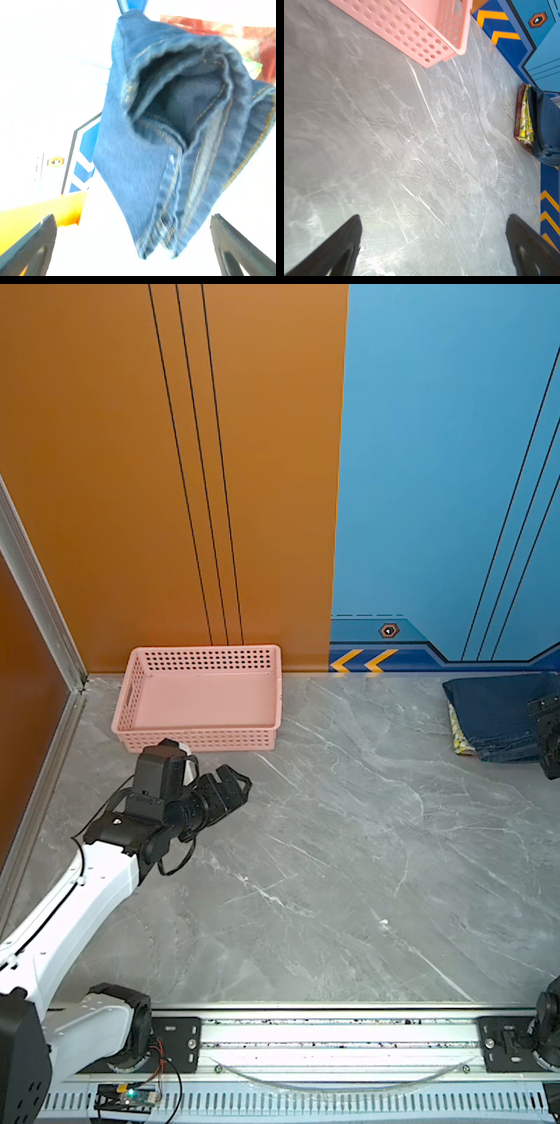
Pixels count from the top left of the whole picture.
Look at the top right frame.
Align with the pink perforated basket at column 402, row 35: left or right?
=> For alignment with the pink perforated basket at column 402, row 35, the direction of travel is left.
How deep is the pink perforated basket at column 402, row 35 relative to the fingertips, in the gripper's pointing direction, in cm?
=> Projected onto the approach axis, the distance from the fingertips to the pink perforated basket at column 402, row 35 comes to 20.1 cm.
